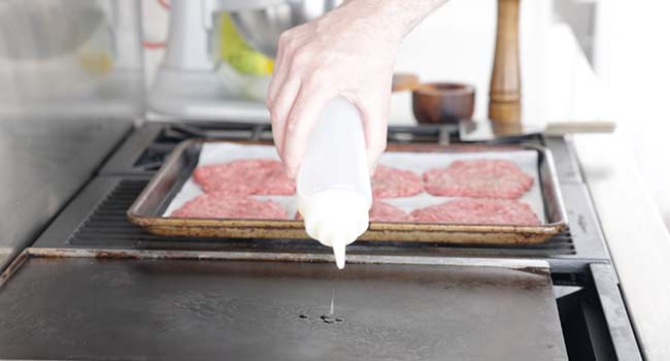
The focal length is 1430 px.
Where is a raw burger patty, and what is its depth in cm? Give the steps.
Pixel: (478, 212)
Endpoints: (411, 212), (534, 212)
Apparent size = 534 - 411 = 123 px
Physical size ≈ 13.8 cm
Distance from the camera = focal length · physical size / apparent size = 1430 · 13.8 / 123 = 160.4 cm
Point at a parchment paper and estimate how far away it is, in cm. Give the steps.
Pixel: (386, 158)
Endpoints: (191, 176), (537, 176)
Apparent size = 537 - 191 = 346 px
Physical size ≈ 43.7 cm
Distance from the camera = focal length · physical size / apparent size = 1430 · 43.7 / 346 = 180.6 cm
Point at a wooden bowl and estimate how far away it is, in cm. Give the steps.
Pixel: (442, 102)
Endpoints: (412, 104), (473, 100)
Apparent size = √((473 - 412)² + (104 - 100)²) = 61 px
Physical size ≈ 8.3 cm
Distance from the camera = focal length · physical size / apparent size = 1430 · 8.3 / 61 = 194.6 cm
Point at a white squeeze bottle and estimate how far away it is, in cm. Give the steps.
Pixel: (335, 179)
Endpoints: (337, 266), (339, 97)
Apparent size = √((339 - 337)² + (266 - 97)²) = 169 px
Physical size ≈ 14.7 cm
Distance from the camera = focal length · physical size / apparent size = 1430 · 14.7 / 169 = 124.4 cm
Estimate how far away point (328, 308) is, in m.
1.37
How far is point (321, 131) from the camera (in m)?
1.27
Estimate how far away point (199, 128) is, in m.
1.97
